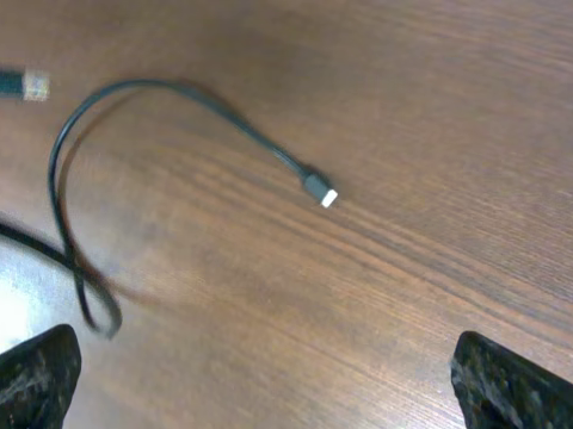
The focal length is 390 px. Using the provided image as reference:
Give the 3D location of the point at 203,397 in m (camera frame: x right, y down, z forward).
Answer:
(-0.062, 0.136, 0.284)

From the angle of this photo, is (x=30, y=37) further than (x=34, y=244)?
Yes

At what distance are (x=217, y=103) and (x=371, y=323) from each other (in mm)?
207

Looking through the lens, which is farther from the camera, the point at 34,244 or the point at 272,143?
the point at 34,244

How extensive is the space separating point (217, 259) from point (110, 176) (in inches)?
4.69

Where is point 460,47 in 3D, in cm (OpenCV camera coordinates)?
(12.7, -12.3, 28.7)

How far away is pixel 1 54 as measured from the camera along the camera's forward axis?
1.172 feet

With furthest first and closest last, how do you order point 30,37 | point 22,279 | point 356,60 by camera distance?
point 30,37 → point 22,279 → point 356,60

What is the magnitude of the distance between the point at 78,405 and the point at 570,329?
0.357m

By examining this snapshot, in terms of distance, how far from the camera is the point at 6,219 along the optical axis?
0.332 meters

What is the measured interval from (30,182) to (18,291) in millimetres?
95

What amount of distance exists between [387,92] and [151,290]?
237mm

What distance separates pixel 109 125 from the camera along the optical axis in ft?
1.073

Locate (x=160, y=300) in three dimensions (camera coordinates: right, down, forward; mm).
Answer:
(-99, 68, 299)

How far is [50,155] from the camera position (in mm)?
330

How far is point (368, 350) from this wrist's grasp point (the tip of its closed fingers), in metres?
0.195

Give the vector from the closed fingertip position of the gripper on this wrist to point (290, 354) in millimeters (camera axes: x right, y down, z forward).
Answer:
(7, 66, 183)

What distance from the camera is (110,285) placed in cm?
30.8

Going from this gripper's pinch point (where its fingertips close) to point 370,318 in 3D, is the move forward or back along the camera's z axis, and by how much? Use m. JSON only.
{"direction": "forward", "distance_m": 0.178}

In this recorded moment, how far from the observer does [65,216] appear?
32.3 cm

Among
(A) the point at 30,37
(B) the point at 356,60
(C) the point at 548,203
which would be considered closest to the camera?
(C) the point at 548,203

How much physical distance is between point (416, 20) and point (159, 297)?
290mm

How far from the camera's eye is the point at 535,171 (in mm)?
268

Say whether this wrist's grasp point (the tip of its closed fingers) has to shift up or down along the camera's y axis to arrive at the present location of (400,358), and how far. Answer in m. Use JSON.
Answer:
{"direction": "down", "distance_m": 0.063}

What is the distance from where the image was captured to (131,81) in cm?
32.7

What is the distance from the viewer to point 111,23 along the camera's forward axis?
0.341 meters

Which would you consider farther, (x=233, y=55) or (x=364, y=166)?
(x=233, y=55)
